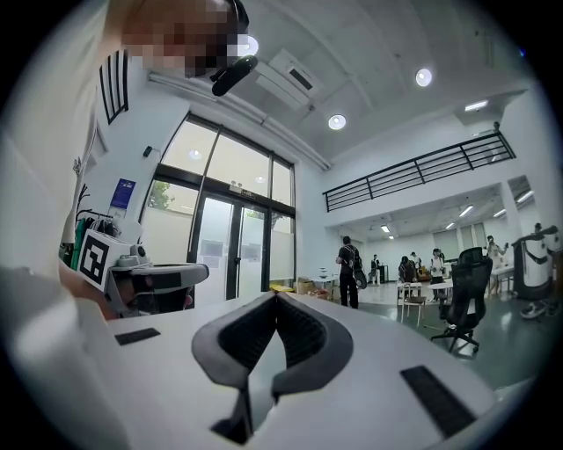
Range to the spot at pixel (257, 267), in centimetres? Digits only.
293.2
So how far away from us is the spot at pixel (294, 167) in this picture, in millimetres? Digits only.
4447
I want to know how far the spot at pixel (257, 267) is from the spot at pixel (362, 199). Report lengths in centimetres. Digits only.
366.2
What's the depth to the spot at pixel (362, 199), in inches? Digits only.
145.8
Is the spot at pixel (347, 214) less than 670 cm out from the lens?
yes
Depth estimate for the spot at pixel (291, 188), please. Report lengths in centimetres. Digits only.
423.6
